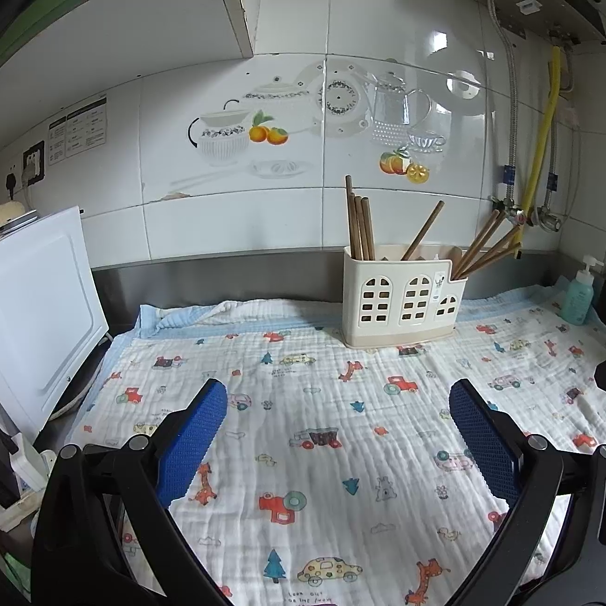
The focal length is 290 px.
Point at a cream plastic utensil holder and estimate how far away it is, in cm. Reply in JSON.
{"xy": [398, 301], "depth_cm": 40.3}
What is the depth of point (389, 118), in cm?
42.5
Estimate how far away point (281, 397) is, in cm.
33.5
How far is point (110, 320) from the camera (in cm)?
46.0
